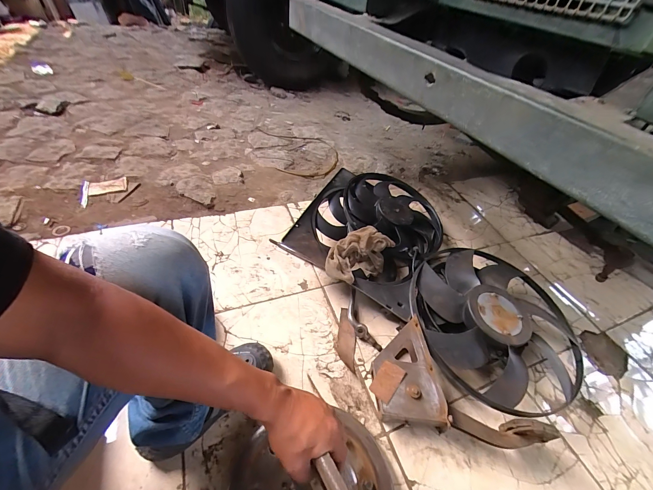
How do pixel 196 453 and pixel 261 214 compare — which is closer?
pixel 196 453

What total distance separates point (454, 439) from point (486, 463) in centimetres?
7.4

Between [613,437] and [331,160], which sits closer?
[613,437]

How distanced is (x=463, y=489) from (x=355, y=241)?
1.967 feet

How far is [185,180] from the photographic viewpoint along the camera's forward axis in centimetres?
100.4

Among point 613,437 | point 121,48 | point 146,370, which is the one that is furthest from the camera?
point 121,48

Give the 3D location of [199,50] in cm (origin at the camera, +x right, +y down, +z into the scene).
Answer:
(-78.3, -120.1, 173.2)

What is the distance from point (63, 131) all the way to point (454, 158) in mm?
1598

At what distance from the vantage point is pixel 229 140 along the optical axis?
4.104 ft

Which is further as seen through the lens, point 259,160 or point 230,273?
point 259,160

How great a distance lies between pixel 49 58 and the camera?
128.8 cm

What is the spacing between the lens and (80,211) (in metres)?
0.87

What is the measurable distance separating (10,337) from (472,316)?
80.1 cm

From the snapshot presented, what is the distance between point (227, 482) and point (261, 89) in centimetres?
167.9

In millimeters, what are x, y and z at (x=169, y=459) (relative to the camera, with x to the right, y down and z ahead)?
(-299, 408, 533)

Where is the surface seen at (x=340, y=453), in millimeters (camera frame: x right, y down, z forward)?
(17, 256, 343)

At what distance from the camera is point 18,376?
26.6 cm

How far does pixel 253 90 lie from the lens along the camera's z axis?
1570mm

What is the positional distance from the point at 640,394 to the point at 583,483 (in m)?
0.32

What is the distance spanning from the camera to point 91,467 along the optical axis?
20.05 inches

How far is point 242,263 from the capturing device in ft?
2.81

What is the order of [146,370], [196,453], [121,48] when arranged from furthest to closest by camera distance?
[121,48]
[196,453]
[146,370]

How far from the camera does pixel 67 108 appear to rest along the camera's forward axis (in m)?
1.13
